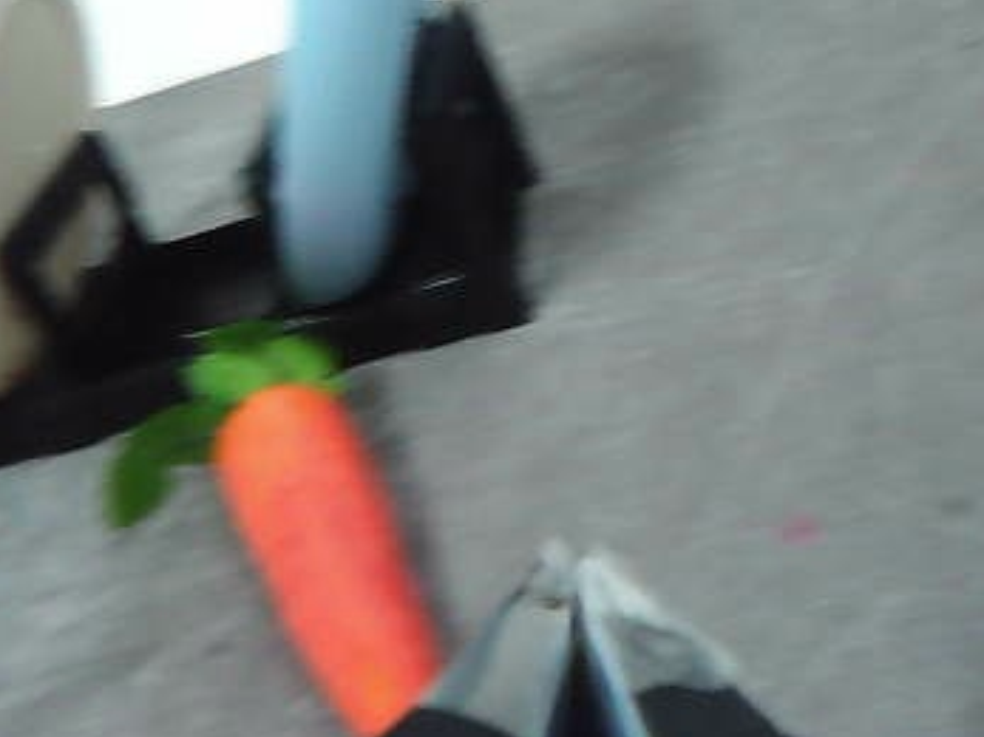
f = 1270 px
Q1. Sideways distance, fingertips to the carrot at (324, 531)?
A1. 6.3cm to the left.

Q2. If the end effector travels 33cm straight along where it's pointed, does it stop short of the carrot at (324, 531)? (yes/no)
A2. No.

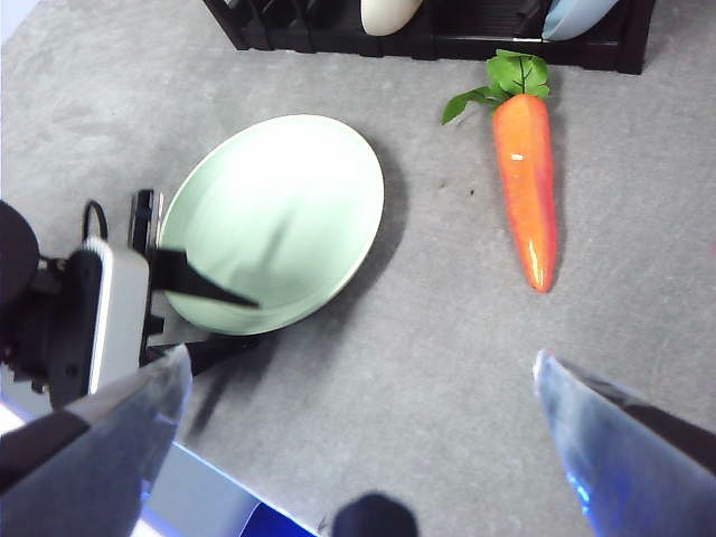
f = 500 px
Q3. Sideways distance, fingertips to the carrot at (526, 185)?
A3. 10.4cm to the right.

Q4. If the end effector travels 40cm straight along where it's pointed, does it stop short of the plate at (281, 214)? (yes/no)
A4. No.

